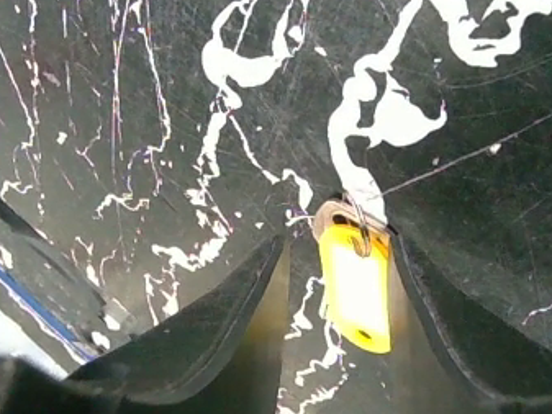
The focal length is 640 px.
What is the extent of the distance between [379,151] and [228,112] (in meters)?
0.05

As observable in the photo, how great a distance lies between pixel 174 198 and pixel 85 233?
0.08 metres

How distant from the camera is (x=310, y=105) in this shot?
15.4 centimetres

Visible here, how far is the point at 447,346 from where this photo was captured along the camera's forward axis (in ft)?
0.27

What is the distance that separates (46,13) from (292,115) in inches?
3.76

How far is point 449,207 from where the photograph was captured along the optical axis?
0.472ft

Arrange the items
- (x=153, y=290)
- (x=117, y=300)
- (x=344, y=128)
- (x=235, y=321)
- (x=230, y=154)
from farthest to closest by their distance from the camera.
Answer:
(x=117, y=300) > (x=153, y=290) > (x=230, y=154) > (x=344, y=128) > (x=235, y=321)

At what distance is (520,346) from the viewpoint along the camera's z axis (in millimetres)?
82

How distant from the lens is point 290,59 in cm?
14.9

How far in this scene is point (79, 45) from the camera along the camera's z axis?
0.20 m

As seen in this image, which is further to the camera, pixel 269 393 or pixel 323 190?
pixel 323 190

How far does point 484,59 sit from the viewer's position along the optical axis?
116mm

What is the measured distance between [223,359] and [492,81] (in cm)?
7.4

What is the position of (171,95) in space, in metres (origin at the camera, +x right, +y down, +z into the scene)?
(-0.030, -0.032, 0.188)

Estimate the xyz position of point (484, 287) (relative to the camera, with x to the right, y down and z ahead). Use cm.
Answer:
(5.0, 1.9, 15.2)

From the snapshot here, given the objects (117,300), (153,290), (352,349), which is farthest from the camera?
(117,300)

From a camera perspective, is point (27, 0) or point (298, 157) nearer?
point (298, 157)

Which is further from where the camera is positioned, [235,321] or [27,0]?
[27,0]

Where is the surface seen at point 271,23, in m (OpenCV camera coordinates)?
(-0.001, -0.042, 0.146)

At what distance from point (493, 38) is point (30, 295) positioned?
36.0 centimetres

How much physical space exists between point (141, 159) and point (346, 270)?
85 millimetres

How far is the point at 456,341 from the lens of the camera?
0.277ft

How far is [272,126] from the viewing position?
0.549 ft
